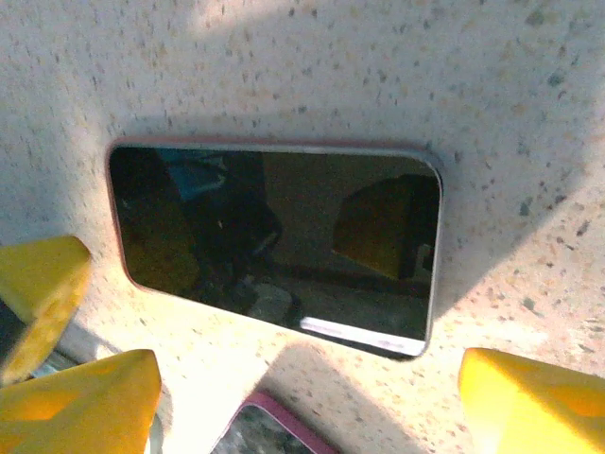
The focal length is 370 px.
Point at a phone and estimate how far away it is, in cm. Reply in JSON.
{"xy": [309, 238], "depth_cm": 14.1}
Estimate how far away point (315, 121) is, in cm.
13.4
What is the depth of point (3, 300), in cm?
14.1
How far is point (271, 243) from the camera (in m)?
0.150
